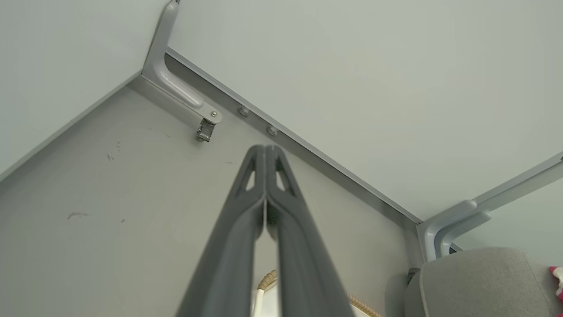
The picture puts point (164,261) at a depth of 465 mm.
Point (4,25) lies at roughly 204 mm from the camera.
Of point (126,296) and point (332,103), the one with the larger depth is point (332,103).
Of point (321,212) and point (488,91), the shallower in depth is point (488,91).
